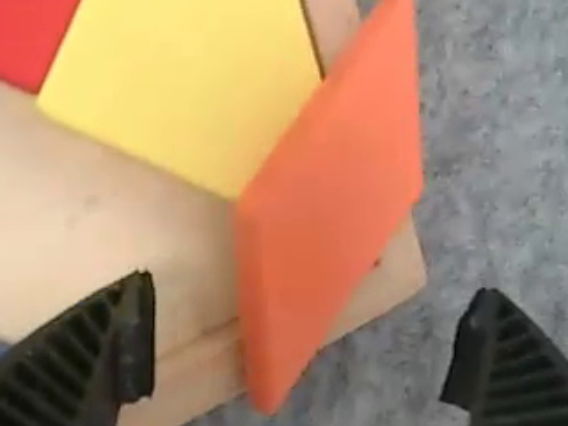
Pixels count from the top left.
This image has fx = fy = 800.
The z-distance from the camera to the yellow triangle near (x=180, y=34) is 0.138 m.
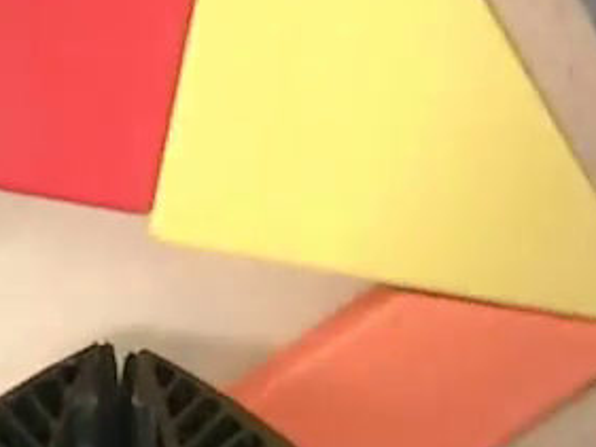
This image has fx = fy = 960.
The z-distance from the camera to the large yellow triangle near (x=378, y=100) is 0.129 m.
